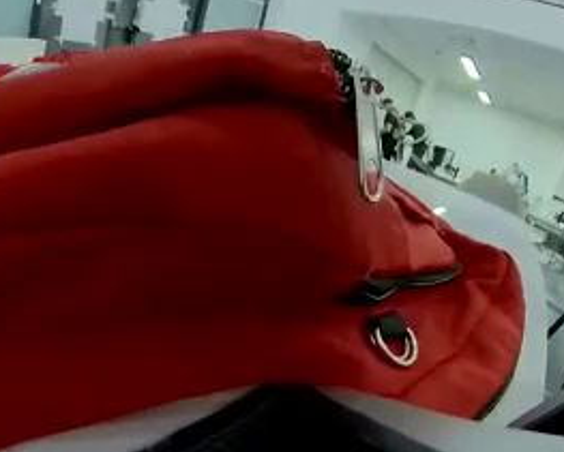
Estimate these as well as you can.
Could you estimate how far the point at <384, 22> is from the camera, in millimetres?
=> Close to 4193 mm.
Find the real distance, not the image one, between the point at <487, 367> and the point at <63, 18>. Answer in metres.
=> Looks like 3.417 m.
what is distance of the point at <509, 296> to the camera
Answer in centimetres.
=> Around 22.6 cm.
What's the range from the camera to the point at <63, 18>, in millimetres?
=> Estimated at 2199 mm.
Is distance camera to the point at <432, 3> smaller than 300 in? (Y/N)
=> Y
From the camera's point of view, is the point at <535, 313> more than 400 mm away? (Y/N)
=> N
